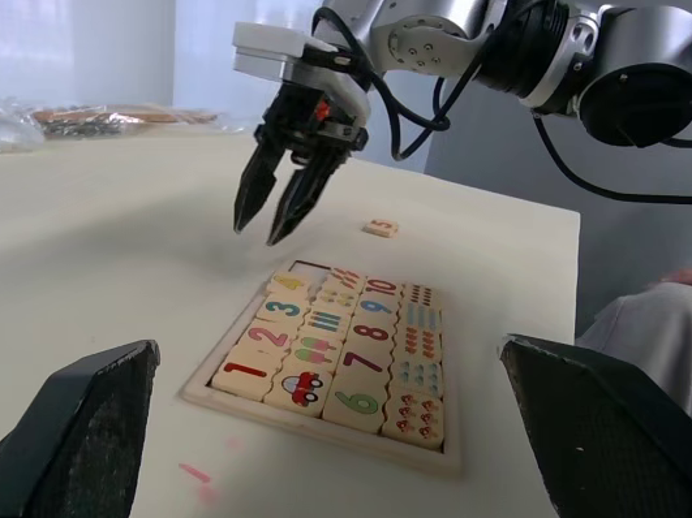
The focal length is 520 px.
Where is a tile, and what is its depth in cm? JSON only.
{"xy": [301, 383], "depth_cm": 27.2}
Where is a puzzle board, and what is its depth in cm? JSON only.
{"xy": [332, 357], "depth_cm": 29.8}
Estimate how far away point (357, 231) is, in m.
0.523
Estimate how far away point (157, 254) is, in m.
0.399
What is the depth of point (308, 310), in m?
0.344
